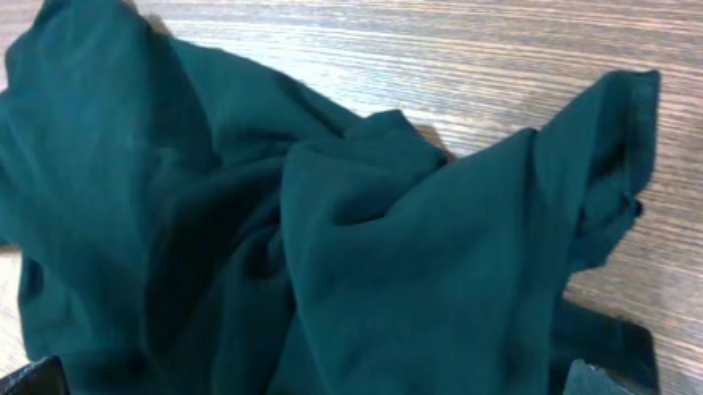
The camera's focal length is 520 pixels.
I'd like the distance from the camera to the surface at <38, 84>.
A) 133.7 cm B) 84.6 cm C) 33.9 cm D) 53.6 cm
C
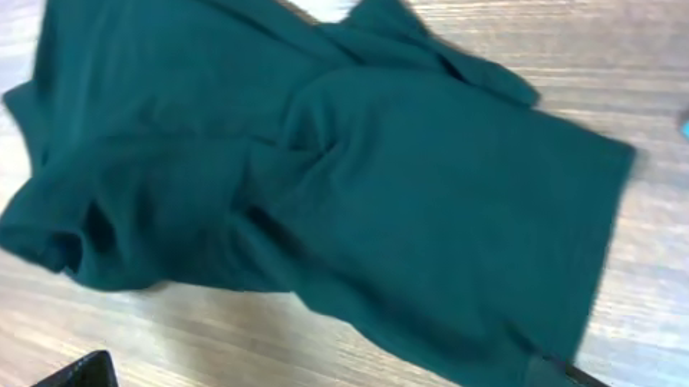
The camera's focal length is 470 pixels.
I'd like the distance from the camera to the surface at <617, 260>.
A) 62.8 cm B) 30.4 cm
B
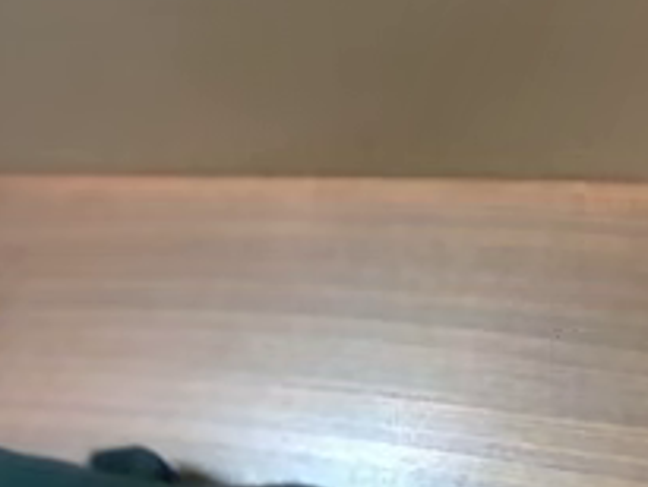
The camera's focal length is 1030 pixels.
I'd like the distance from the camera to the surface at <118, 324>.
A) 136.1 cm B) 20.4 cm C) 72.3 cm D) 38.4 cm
C
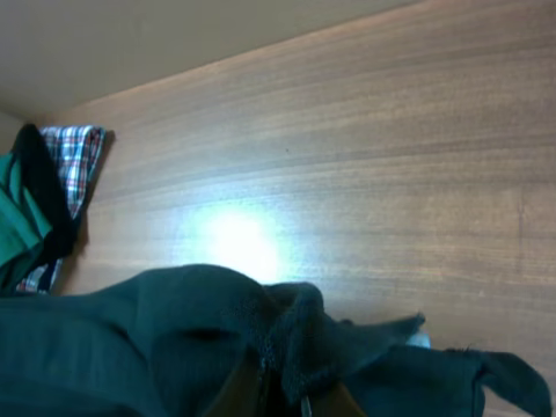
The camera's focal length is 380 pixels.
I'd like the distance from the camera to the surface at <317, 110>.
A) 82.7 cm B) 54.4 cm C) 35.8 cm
B
